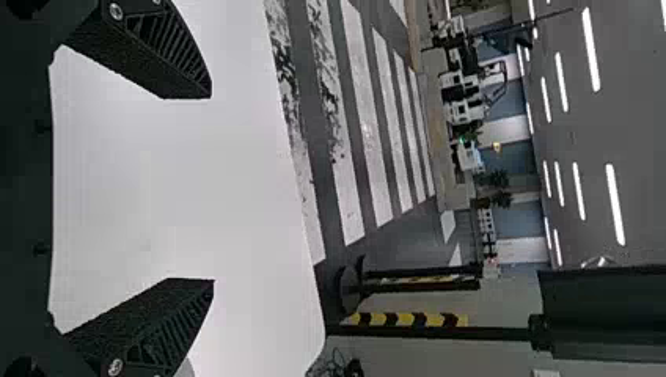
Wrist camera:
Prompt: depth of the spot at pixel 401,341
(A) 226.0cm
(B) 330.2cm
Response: A

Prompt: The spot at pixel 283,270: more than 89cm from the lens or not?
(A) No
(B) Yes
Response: A

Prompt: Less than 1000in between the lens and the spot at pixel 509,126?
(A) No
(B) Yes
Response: B

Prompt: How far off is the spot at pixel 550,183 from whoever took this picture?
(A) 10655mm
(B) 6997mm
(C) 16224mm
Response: A

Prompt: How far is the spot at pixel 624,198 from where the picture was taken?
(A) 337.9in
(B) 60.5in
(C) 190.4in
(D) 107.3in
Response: C

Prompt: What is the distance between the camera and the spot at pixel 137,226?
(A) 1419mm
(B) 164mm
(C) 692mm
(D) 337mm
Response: D

